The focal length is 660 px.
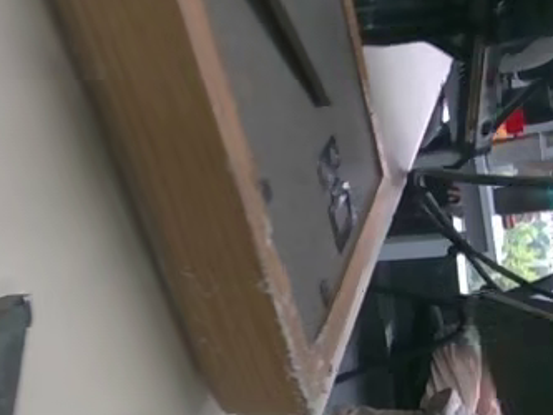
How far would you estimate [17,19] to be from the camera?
0.103 m

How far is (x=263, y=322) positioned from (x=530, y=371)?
5.0 cm

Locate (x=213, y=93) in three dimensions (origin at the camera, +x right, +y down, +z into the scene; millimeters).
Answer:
(-11, -19, 109)

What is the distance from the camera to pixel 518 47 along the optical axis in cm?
29.8

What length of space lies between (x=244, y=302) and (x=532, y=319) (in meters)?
0.051

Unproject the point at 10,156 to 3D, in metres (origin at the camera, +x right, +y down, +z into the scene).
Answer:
(-0.042, -0.008, 0.099)

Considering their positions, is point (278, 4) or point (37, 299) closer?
point (37, 299)

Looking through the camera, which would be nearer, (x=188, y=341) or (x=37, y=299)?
(x=37, y=299)

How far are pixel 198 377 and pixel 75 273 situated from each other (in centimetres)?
4.8

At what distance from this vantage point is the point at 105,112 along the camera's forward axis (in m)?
0.115

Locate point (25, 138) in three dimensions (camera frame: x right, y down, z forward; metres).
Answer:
(-0.040, -0.011, 0.103)

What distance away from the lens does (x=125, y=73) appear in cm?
11.1

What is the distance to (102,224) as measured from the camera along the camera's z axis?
0.384ft

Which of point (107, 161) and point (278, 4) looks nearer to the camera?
point (107, 161)

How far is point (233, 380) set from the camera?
0.436 ft

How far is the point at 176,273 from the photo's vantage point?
125 mm

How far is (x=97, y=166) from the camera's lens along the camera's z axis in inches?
4.61

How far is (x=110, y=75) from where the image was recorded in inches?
4.38

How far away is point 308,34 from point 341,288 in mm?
72

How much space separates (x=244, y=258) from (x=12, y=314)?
46 mm
